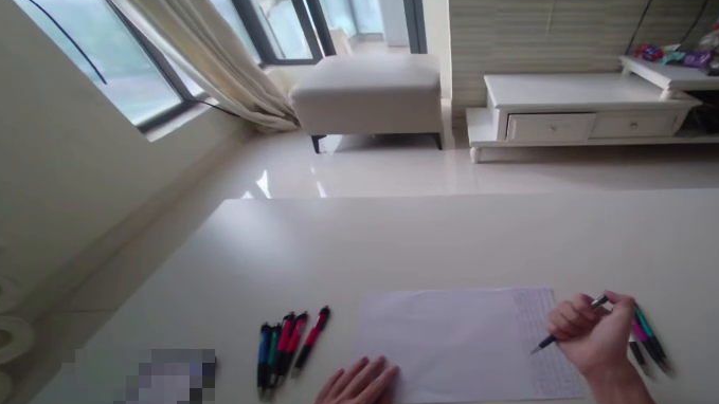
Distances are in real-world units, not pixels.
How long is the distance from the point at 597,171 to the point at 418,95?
1005 millimetres

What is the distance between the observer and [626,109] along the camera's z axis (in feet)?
4.21

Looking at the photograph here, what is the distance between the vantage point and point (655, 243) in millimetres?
1403

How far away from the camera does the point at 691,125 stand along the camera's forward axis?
1.33 metres

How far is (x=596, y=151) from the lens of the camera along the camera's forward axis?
1.49m

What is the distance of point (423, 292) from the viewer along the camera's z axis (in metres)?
0.52

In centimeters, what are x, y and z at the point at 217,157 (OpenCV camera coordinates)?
(-63.8, -26.2, 199.7)

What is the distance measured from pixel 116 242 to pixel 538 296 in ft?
5.21

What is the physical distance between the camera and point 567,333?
306 mm

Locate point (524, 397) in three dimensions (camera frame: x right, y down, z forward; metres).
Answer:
(0.191, 0.317, 0.332)

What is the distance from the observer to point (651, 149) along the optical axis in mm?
1387

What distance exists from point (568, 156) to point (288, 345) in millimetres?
1654

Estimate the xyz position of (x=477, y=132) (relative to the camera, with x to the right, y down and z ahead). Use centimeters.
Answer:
(56.5, -45.4, 162.5)

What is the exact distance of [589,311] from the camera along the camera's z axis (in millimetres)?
296

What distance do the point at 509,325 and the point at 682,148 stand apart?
174.2 cm

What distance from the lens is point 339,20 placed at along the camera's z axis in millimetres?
4144
